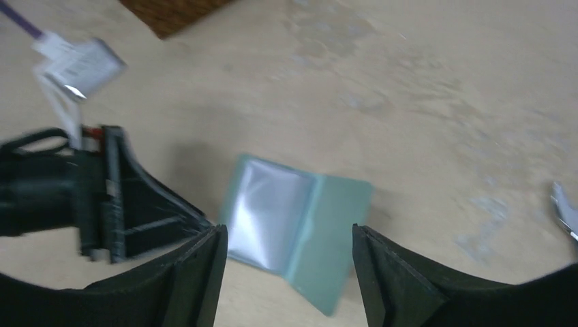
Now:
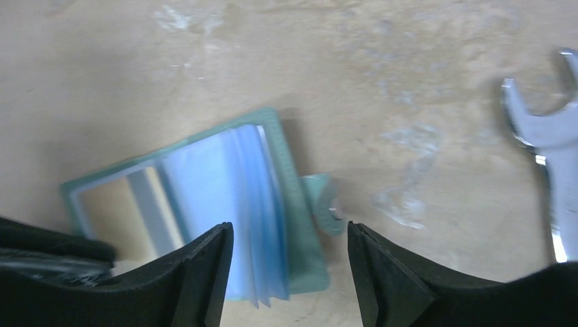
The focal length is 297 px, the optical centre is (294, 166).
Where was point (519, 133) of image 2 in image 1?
[563, 219]
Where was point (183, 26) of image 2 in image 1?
[354, 106]
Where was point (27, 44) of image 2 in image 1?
[252, 93]
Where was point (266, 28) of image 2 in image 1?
[407, 120]
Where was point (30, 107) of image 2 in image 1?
[240, 129]
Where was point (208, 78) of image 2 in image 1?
[363, 139]
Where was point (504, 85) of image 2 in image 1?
[554, 186]
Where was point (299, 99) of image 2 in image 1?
[419, 166]
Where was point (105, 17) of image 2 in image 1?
[306, 90]
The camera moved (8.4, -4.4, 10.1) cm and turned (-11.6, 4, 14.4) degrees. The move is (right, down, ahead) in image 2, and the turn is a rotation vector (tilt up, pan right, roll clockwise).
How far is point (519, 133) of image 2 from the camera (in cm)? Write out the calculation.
In image 1: (563, 219)
Lens distortion: small
With the camera's turn undone = (563, 219) rotated by (11.6, -4, -14.4) degrees = (526, 95)
Shift in y = 95 - 133 = -38 px
Pixels from centre = 95 - 166 = -71 px
Depth = (focal length * move down - pixels from centre * move ahead) / shift = (297 * (-4.4) - (-71) * 10.1) / (-38) = (-1306.8 - (-717.1)) / (-38) = -589.7 / (-38) = 15.5 cm
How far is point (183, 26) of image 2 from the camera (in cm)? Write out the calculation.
In image 1: (354, 106)
Lens distortion: small
With the camera's turn undone = (354, 106) rotated by (11.6, -4, -14.4) degrees = (311, 30)
Shift in x = 311 - 183 = 128 px
Pixels from centre = 311 - 294 = 17 px
Depth = (focal length * move right - pixels from centre * move ahead) / shift = (297 * 8.4 - 17 * 10.1) / 128 = (2494.8 - 171.7) / 128 = 2323.1 / 128 = 18.1 cm
